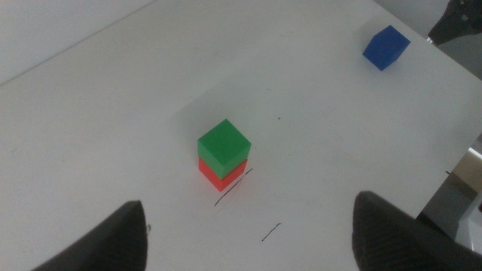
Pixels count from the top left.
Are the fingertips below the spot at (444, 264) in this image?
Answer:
no
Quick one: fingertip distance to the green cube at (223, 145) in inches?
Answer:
11.8 in
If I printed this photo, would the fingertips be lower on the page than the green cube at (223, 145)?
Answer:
yes
